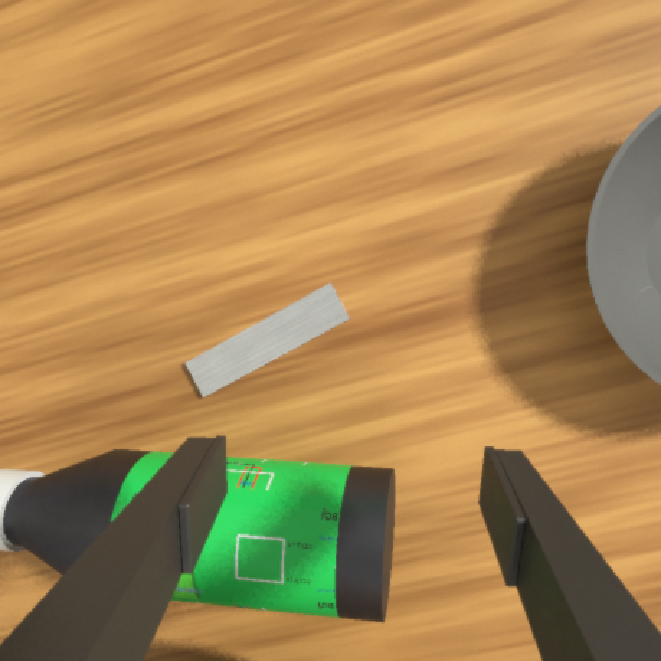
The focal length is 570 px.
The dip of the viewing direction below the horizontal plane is 79°.
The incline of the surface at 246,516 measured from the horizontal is 32°.
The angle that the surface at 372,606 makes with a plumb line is 61°.
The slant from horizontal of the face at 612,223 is 46°.
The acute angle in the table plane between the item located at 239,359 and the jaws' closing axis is 31°.
